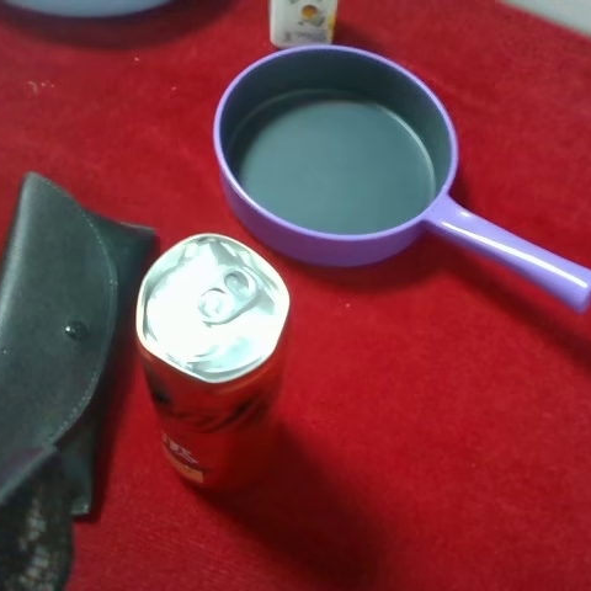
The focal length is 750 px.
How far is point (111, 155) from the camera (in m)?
0.456
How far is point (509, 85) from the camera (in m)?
0.533
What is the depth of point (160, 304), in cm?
25.5
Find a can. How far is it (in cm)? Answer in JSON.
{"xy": [212, 301], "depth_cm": 25.7}
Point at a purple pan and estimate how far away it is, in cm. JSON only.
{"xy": [335, 144], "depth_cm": 48.4}
